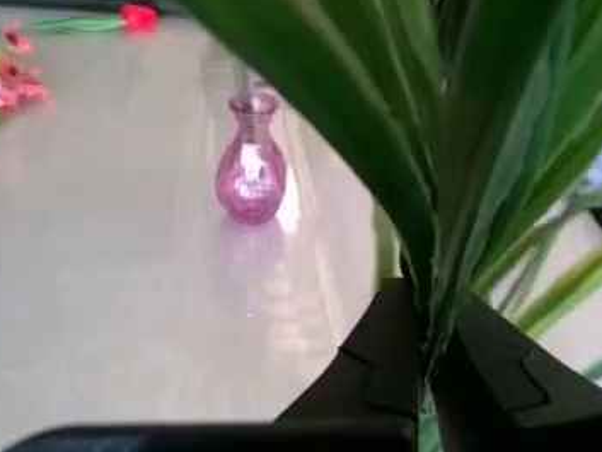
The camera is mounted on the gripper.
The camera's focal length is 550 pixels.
Input: Estimate the extra distance from the camera to the point at (0, 43) compared with the point at (176, 301). Measure in inches.
Output: 11.0 inches
Input: distance camera the point at (222, 219)
Measure in inches.
Output: 19.2 inches
Input: Q: distance between the point at (324, 301) and the point at (0, 43) in inches?
Output: 21.4 inches
Input: Depth difference? the point at (133, 273) vs. the point at (509, 403). Measure in inches.
Output: 14.8 inches
Input: What is the distance between the point at (509, 403) and the point at (222, 219), measured point to point in inches?
Output: 17.3 inches
